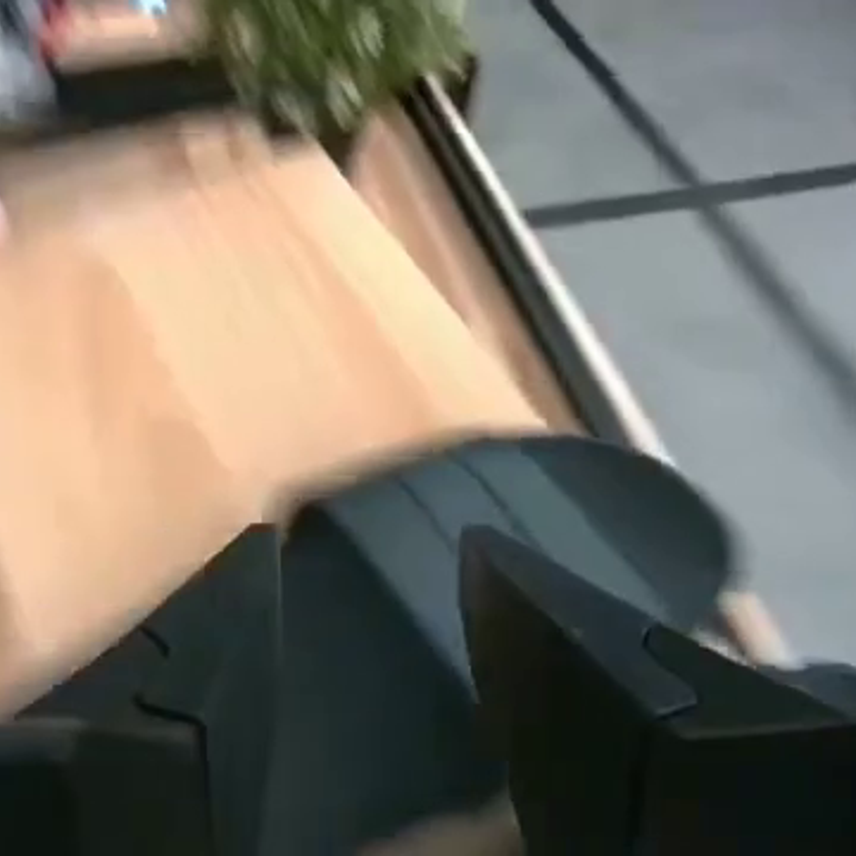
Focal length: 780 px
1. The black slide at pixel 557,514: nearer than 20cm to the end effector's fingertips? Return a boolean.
True
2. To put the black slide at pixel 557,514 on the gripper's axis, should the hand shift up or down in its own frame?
Down
